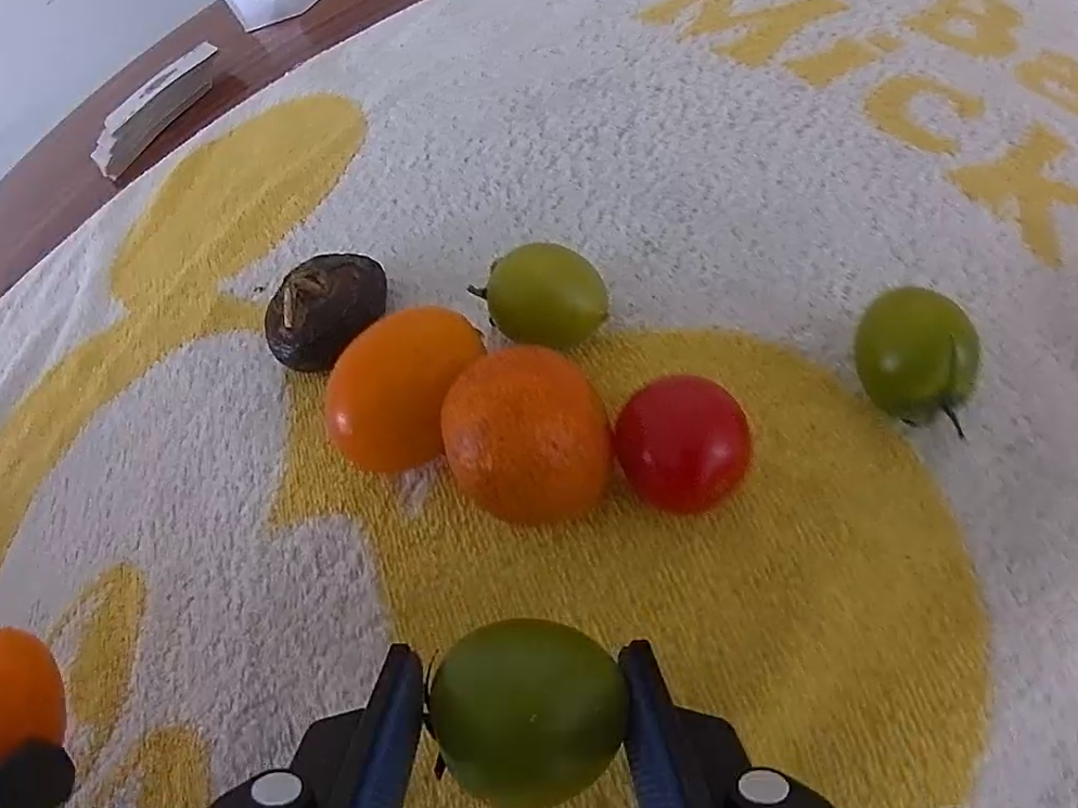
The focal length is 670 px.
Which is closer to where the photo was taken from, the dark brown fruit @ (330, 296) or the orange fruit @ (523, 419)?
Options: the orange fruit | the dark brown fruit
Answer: the orange fruit
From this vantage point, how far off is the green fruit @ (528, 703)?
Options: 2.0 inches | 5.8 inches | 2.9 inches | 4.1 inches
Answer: 4.1 inches
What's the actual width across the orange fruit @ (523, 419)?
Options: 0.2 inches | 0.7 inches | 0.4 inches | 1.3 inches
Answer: 1.3 inches
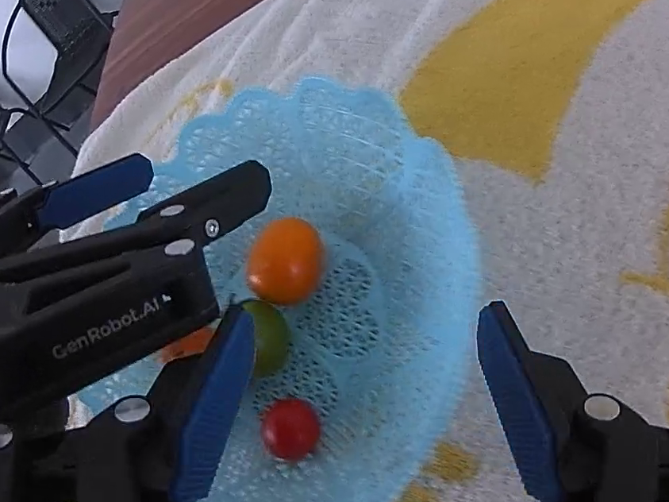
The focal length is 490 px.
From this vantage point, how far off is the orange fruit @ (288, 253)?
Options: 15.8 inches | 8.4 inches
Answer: 8.4 inches
